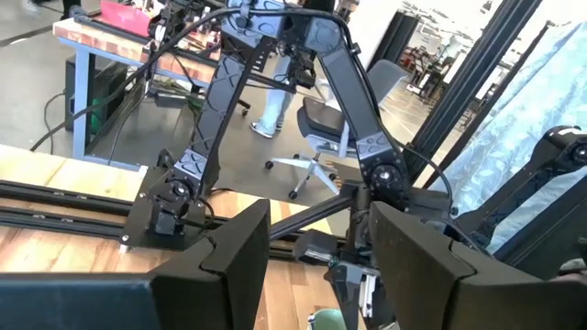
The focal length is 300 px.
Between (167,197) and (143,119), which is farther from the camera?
(143,119)

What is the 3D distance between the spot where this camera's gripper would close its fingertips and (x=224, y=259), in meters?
0.052

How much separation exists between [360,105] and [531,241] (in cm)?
197.4

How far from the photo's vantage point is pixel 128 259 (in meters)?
0.456

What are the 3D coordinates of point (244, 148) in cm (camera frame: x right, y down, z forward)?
(-46.1, -16.7, 269.8)

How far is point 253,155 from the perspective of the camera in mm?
2660

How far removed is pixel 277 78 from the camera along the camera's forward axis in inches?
67.12

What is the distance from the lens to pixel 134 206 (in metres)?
0.508

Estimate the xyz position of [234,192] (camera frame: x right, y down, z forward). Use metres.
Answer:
(-0.140, 0.059, 0.685)

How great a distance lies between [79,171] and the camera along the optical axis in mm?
561

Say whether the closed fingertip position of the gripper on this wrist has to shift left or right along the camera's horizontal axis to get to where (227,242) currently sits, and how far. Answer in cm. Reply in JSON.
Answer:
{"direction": "left", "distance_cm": 2.7}

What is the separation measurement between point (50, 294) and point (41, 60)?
11.489 feet

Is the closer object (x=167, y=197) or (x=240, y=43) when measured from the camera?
(x=240, y=43)

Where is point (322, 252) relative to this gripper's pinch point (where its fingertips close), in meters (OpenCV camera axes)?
(0.022, 0.083, 0.245)

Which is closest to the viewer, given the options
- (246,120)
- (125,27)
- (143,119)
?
(125,27)

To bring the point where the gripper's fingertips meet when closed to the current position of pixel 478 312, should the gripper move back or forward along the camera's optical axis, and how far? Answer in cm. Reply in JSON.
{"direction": "back", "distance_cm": 5.6}

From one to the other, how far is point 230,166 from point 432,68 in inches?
157.20

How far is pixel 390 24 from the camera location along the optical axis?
4.455m

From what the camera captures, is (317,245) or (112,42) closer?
(317,245)

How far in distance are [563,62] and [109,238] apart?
2.318 meters

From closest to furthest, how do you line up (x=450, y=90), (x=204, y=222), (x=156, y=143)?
(x=450, y=90), (x=204, y=222), (x=156, y=143)

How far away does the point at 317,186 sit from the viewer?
2.673m

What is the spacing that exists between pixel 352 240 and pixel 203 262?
334mm

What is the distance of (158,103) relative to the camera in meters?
2.341

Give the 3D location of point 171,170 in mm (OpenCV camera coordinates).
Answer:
(-182, 4, 434)

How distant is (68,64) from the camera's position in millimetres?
1662

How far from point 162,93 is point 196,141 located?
2.197m
